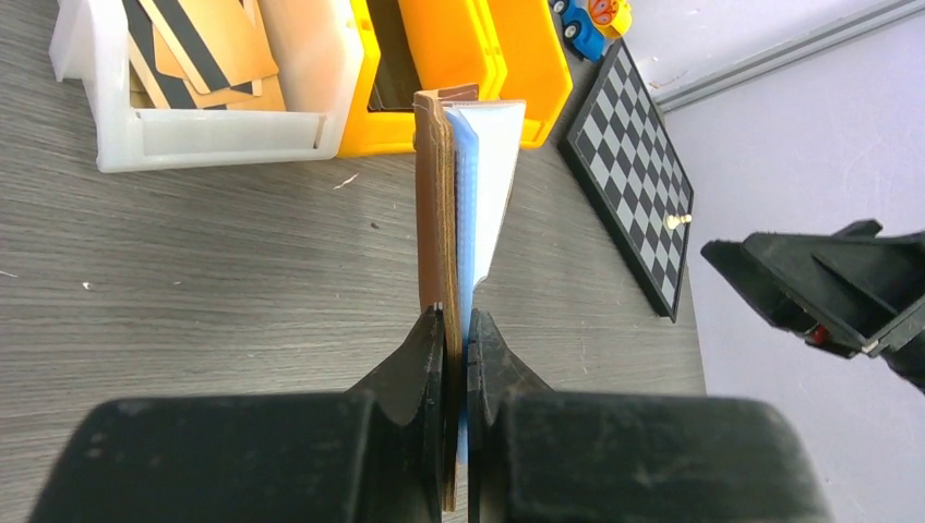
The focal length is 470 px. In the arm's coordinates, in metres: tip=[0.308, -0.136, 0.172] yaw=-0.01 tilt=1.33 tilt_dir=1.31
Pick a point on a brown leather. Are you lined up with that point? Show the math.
Brown leather: at (434, 146)
Where the gripper would land if lowered vertically: (245, 367)
Gap right in the picture: about -0.046 m (measured parallel to the ground, though from here the point appears right of the landing spot)
Gap up in the picture: about 0.023 m
Picture right, in the arm's axes = (cos(yaw), sin(yaw)) = (cos(-0.01), sin(-0.01)) = (1.000, -0.010)
Picture up, in the arm's axes = (-sin(yaw), cos(yaw)) = (0.010, 1.000)
Move = gap right * picture right + gap up * picture up = -0.046 * (1.000, -0.010) + 0.023 * (0.010, 1.000) = (-0.046, 0.023) m
New position = tip + move = (0.308, -0.136) + (-0.046, 0.023) = (0.262, -0.113) m
Distance to move = sqrt((-0.046)^2 + 0.023^2) = 0.051 m
Lined up (within 0.02 m)? 0.051 >= 0.02, so no
